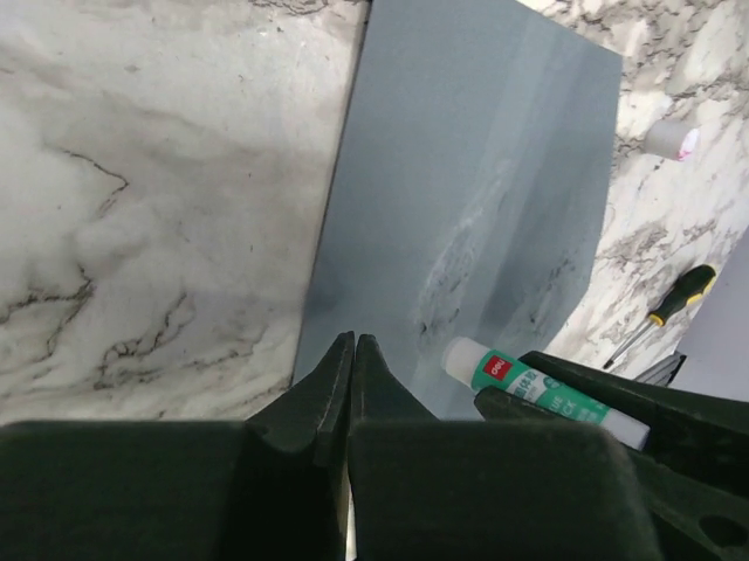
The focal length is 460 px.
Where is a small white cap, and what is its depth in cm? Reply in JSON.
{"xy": [674, 138], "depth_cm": 25.9}
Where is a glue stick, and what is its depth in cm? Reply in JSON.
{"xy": [533, 383], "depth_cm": 16.7}
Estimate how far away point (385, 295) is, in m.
0.184
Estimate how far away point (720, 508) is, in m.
0.118
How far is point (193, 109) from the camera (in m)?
0.108
